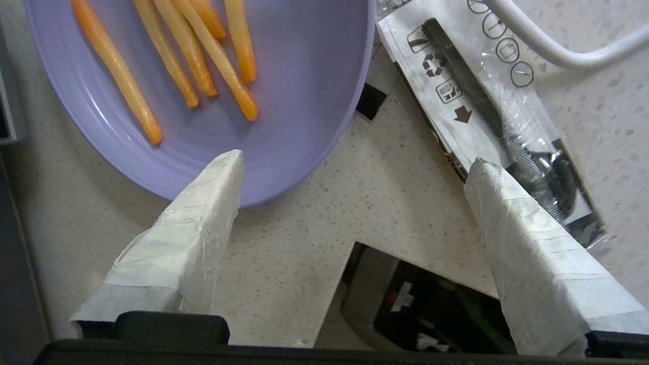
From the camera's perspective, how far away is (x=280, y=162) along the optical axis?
18.7 cm

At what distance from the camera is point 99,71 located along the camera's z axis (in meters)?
0.208

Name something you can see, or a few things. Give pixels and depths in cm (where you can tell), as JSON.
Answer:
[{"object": "clear-wrapped packet", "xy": [487, 101]}, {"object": "white cable", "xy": [557, 51]}, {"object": "fries", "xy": [202, 61], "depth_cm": 18.9}]

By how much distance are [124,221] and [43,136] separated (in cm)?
8.7

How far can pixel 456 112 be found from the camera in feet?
0.539

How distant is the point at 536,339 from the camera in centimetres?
8.4

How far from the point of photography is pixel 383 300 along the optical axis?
0.218 meters

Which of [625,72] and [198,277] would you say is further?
[625,72]

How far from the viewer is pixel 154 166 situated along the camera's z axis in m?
0.209

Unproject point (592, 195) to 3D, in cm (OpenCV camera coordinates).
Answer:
(13.3, 0.6, 16.2)

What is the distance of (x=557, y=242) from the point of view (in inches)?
3.43

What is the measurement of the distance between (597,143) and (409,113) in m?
0.089

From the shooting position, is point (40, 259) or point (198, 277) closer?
point (198, 277)

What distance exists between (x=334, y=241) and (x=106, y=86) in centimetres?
17.9

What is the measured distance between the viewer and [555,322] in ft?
0.253

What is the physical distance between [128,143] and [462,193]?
0.210 metres

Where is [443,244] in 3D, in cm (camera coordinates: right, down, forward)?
(7.1, 3.7, 19.6)

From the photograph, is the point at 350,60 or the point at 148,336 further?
the point at 350,60
